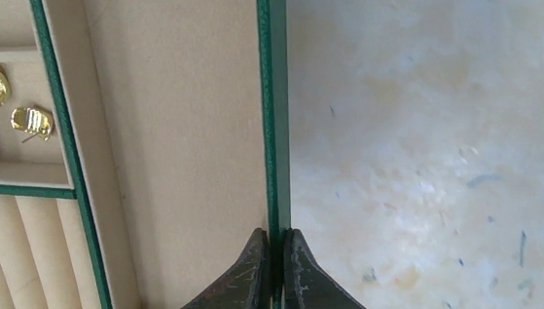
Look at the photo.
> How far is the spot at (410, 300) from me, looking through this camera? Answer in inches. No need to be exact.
Depth: 11in.
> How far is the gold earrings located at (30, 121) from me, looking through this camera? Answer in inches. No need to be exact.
Depth: 6in.
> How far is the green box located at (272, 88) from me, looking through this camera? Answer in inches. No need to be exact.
Depth: 5in.
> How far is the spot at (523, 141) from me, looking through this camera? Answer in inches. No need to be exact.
Depth: 10in.
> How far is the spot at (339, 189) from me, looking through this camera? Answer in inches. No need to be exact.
Depth: 11in.
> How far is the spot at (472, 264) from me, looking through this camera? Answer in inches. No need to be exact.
Depth: 11in.
